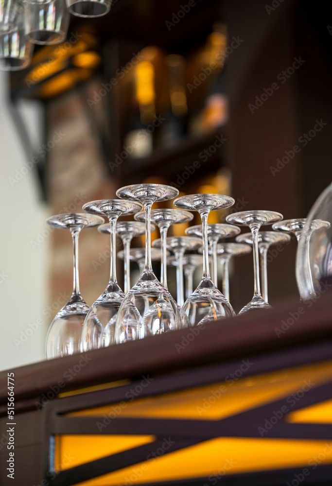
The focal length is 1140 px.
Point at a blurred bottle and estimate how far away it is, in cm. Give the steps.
Location: (211, 84)
Edges: (206, 132), (218, 23)
Apparent size = sqrt((218 - 206)^2 + (132 - 23)^2) = 110 px
Physical size ≈ 26.1 cm
Distance = focal length * physical size / apparent size = 1140 * 26.1 / 110 = 270.5 cm
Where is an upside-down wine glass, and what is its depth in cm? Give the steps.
Location: (148, 281)
Edges: (142, 338), (149, 184)
Apparent size = sqrt((149 - 142)^2 + (338 - 184)^2) = 154 px
Physical size ≈ 18.7 cm
Distance = focal length * physical size / apparent size = 1140 * 18.7 / 154 = 138.4 cm
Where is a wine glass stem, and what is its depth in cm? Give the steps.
Location: (148, 235)
Edges: (148, 200), (148, 271)
Apparent size = 271 - 200 = 71 px
Physical size ≈ 8.7 cm
Distance = focal length * physical size / apparent size = 1140 * 8.7 / 71 = 139.7 cm
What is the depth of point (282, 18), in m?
2.312
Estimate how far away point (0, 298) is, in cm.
334.3
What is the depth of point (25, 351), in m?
3.239
